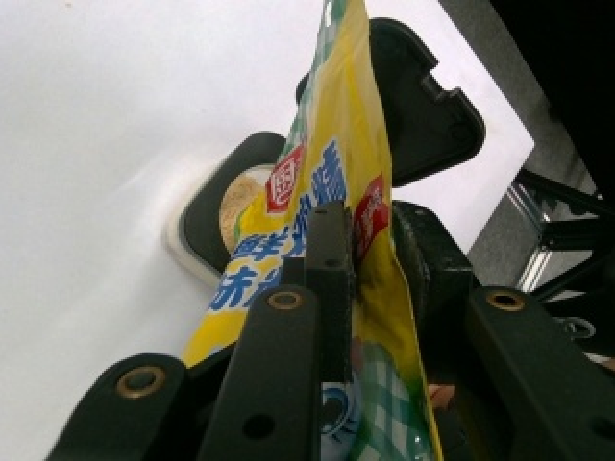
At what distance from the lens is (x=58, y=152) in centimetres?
24.2

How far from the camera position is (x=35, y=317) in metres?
0.233

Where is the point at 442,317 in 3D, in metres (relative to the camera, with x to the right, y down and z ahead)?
(0.027, 0.017, 0.080)

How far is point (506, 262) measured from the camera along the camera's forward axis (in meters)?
1.370

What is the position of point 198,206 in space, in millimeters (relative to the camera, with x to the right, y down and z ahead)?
(-49, -11, 194)

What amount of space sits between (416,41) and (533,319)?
122 mm

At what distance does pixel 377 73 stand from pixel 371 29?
19 millimetres

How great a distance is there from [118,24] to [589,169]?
1.501 metres

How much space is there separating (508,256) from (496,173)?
3.631 feet

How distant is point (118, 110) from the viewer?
0.841 feet

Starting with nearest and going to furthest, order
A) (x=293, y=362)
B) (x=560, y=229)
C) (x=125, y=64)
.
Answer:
(x=293, y=362) → (x=125, y=64) → (x=560, y=229)

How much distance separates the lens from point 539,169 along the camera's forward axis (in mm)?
1385

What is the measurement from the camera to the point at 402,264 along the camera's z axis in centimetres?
9.3

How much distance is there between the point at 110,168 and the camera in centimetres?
25.3

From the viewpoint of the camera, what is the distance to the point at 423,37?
363 millimetres

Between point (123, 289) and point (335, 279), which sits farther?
point (123, 289)

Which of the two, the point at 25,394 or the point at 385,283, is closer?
the point at 385,283

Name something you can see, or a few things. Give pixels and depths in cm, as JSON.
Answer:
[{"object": "snack bag", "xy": [343, 193], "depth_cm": 11.7}]
